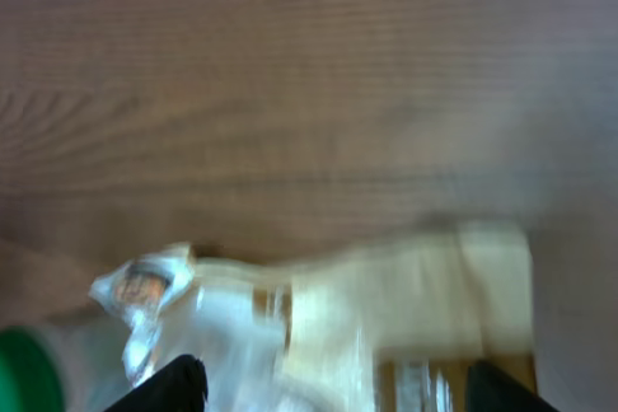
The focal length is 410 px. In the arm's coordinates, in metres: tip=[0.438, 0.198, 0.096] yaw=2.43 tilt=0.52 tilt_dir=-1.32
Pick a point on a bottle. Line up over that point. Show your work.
Bottle: pixel (36, 374)
Going straight down, the gripper lands at: (433, 285)
Gap right in the picture: about -0.195 m
Gap up in the picture: about -0.060 m
Picture right, in the arm's axes = (cos(yaw), sin(yaw)) = (cos(2.43), sin(2.43)) = (-0.757, 0.653)
Picture up, in the arm's axes = (-sin(yaw), cos(yaw)) = (-0.653, -0.757)
Move = gap right * picture right + gap up * picture up = -0.195 * (-0.757, 0.653) + (-0.060) * (-0.653, -0.757) = (0.187, -0.082) m
Target = tip + move = (0.438, 0.198) + (0.187, -0.082) = (0.625, 0.116) m
Length of the move = sqrt(0.187^2 + (-0.082)^2) = 0.204 m
Lined up before moving (within 0.02 m)? 0.204 >= 0.02, so no
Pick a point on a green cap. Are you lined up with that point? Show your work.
Green cap: pixel (5, 389)
Going straight down, the gripper lands at: (433, 285)
Gap right in the picture: about -0.203 m
Gap up in the picture: about -0.065 m
Picture right, in the arm's axes = (cos(yaw), sin(yaw)) = (cos(2.43), sin(2.43)) = (-0.757, 0.653)
Picture up, in the arm's axes = (-sin(yaw), cos(yaw)) = (-0.653, -0.757)
Move = gap right * picture right + gap up * picture up = -0.203 * (-0.757, 0.653) + (-0.065) * (-0.653, -0.757) = (0.196, -0.083) m
Target = tip + move = (0.438, 0.198) + (0.196, -0.083) = (0.634, 0.115) m
Length of the move = sqrt(0.196^2 + (-0.083)^2) = 0.213 m
Lined up (within 0.02 m)? 0.213 >= 0.02, so no
